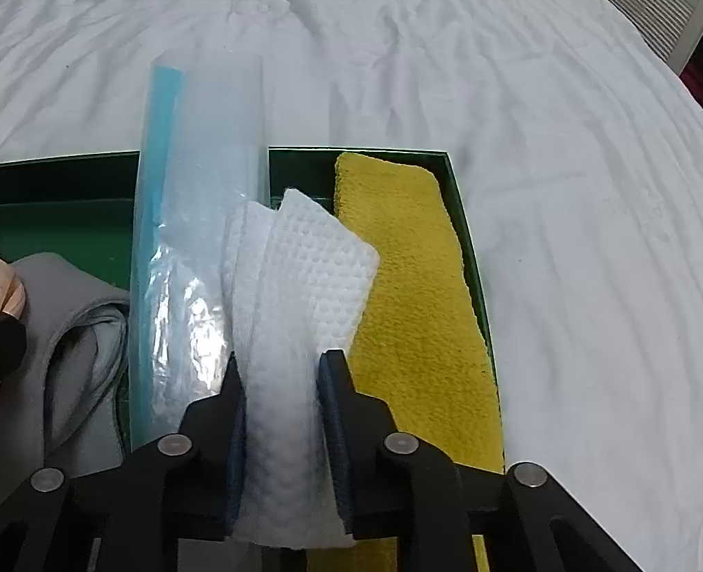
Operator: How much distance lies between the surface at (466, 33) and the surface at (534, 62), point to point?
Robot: 6.7 centimeters.
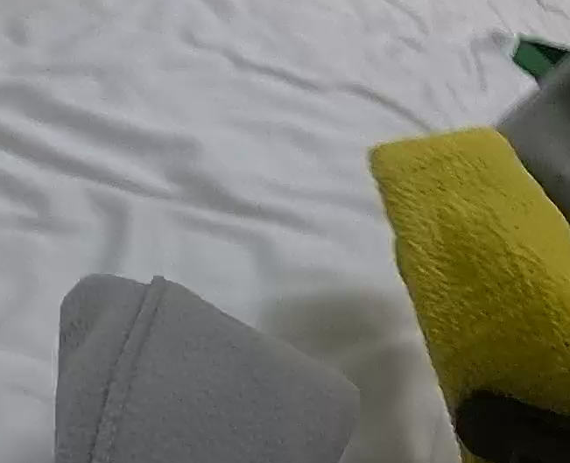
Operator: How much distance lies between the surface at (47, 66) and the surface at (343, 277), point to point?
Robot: 22.9 centimeters.
